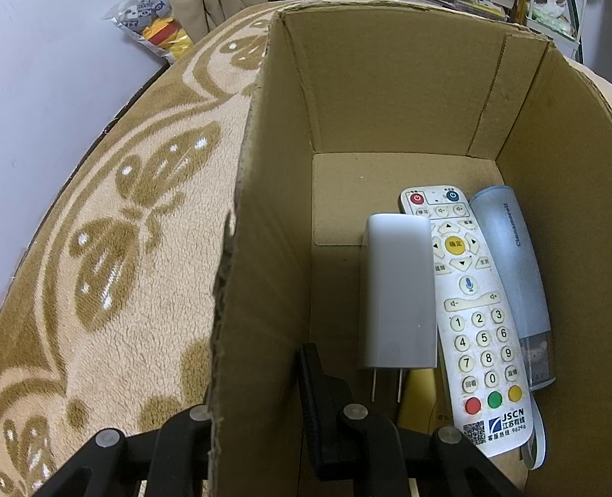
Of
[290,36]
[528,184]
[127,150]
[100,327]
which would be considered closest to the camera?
[290,36]

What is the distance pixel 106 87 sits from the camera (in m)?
0.814

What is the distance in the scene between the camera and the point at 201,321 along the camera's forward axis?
0.170 meters

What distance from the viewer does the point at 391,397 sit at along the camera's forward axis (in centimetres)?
13.7

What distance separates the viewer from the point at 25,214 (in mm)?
689

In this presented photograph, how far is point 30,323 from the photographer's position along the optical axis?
7.84 inches

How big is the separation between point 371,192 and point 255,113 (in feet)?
0.386

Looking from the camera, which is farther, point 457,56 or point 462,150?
point 462,150

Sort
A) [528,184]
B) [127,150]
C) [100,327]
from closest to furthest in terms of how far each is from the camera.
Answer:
1. [528,184]
2. [100,327]
3. [127,150]

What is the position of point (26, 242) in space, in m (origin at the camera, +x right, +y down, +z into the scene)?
(-0.921, -0.046, 0.714)

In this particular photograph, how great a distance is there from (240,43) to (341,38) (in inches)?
11.25

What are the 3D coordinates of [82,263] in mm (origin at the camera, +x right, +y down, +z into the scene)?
(-190, 9, 214)

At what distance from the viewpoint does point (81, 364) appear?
17.1cm

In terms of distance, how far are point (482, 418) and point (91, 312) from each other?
0.256m

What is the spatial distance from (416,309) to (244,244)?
0.244 ft

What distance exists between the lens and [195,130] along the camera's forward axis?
25.5 cm

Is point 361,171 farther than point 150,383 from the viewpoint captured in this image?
Yes

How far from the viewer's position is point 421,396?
0.127 m

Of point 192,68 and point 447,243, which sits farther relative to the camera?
point 192,68

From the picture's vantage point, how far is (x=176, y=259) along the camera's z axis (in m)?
0.192

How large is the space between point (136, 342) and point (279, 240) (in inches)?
5.38

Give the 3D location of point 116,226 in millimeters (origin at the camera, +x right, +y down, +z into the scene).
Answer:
(-155, -21, 222)

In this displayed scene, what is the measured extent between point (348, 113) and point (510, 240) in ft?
0.375
